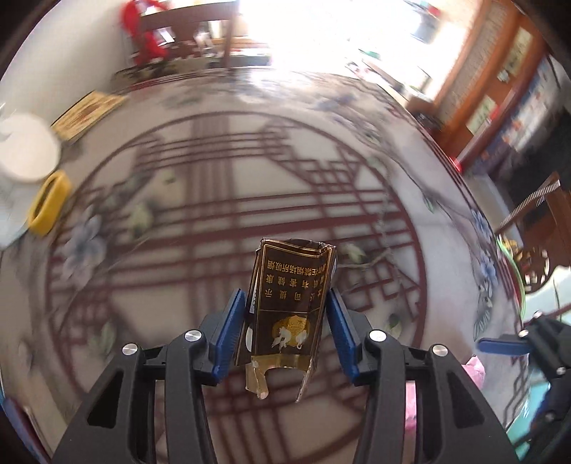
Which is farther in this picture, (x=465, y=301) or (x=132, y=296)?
(x=465, y=301)

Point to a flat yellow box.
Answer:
(87, 114)

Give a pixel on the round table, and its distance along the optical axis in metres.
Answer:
(221, 106), 0.288 metres

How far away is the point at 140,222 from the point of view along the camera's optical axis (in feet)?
0.588

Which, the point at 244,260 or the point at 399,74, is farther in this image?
the point at 399,74

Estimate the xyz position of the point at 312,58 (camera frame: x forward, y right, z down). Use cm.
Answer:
(265.4, 43.1, -298.4)

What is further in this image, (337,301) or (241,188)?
(241,188)

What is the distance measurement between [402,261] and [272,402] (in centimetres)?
18.1

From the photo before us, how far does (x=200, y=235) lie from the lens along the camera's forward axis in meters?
0.184

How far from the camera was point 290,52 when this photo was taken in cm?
263.2

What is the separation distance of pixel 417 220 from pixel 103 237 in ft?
1.161

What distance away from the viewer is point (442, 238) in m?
0.232

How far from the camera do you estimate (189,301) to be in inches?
6.16

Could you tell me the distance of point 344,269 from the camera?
7.50 inches

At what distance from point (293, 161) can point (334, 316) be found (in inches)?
7.69

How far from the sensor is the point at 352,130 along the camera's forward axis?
305mm

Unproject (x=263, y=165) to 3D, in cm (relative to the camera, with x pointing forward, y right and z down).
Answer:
(23.5, -2.4, -8.4)

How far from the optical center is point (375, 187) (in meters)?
0.249

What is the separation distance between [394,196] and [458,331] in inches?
7.28
